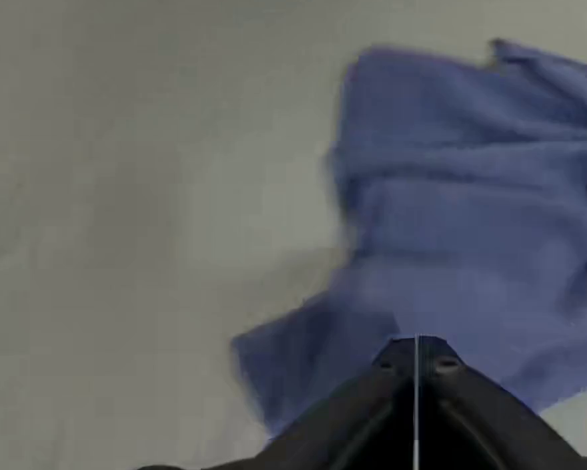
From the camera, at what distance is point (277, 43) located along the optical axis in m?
0.243

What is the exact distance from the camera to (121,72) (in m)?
0.238

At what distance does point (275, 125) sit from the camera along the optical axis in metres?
0.213

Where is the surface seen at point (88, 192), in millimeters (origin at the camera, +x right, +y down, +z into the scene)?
(-118, -19, 200)

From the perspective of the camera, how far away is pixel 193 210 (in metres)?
0.193

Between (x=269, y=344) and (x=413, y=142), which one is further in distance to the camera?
(x=413, y=142)

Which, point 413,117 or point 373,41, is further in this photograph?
point 373,41

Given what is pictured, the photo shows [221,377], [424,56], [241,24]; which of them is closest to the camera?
[221,377]

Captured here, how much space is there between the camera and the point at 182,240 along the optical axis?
0.186 metres

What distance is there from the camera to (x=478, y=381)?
0.079 meters

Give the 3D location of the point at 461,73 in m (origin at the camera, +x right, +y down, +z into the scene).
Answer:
(0.102, -0.103, 0.208)

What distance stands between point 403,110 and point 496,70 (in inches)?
3.68

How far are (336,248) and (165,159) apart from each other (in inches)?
4.21

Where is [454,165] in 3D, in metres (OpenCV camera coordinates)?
(0.081, -0.035, 0.177)

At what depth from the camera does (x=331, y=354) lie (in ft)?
0.522

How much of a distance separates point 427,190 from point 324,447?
136 mm

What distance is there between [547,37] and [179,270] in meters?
0.341

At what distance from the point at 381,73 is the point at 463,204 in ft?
0.335

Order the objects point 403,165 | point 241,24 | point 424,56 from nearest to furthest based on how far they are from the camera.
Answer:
1. point 403,165
2. point 424,56
3. point 241,24

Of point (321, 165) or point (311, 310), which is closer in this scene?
point (311, 310)

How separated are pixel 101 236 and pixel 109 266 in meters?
0.018

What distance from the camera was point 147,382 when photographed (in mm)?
160

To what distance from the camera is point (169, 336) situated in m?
0.168
